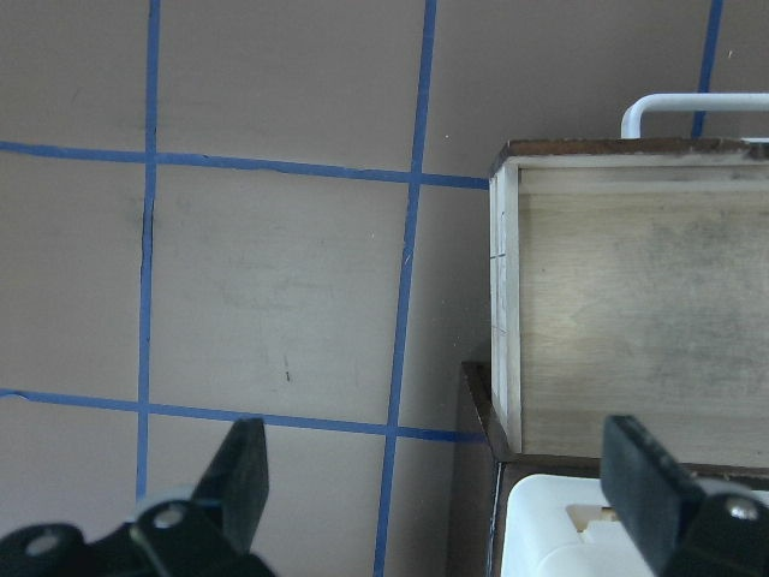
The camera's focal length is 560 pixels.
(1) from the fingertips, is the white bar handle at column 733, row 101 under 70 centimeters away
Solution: Yes.
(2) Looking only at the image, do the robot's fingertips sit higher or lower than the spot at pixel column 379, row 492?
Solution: Higher.
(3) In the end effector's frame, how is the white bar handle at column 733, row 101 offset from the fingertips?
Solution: Right: 19.8 centimeters; up: 11.3 centimeters; forward: 22.6 centimeters.
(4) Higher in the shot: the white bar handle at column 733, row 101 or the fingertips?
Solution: The white bar handle at column 733, row 101.
